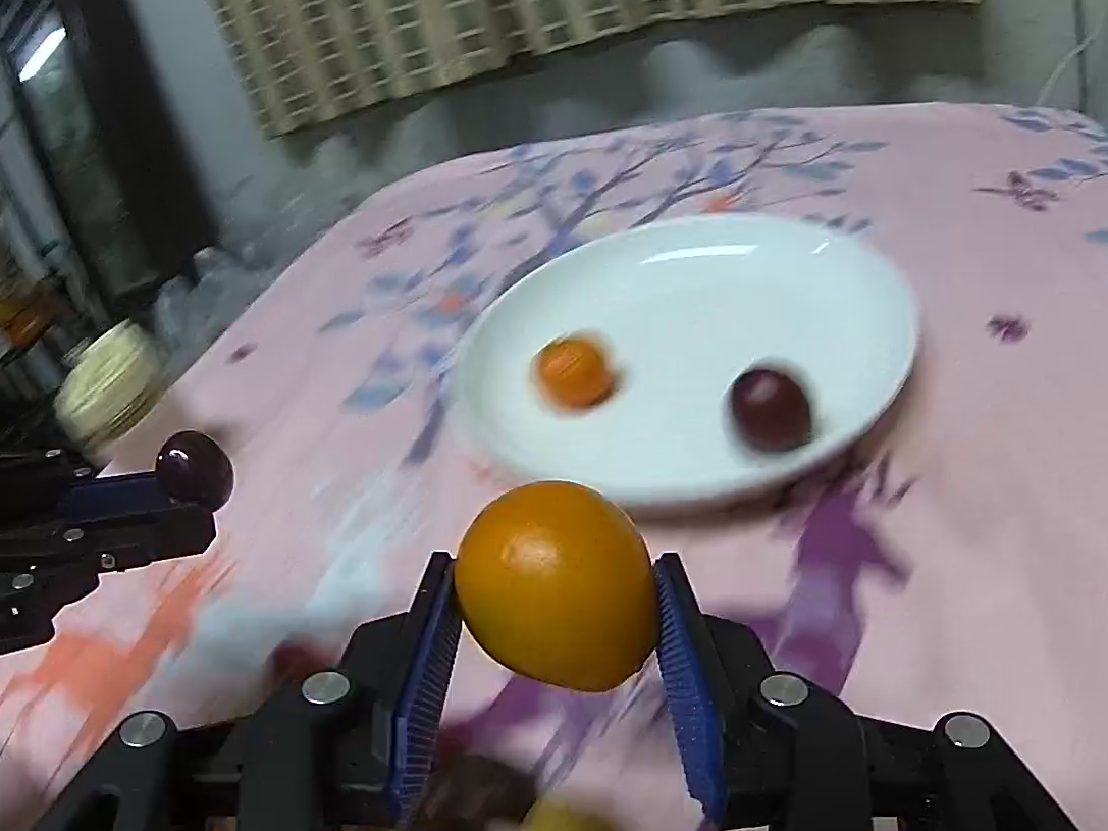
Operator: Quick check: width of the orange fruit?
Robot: 34 mm
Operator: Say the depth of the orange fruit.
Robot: 98 mm
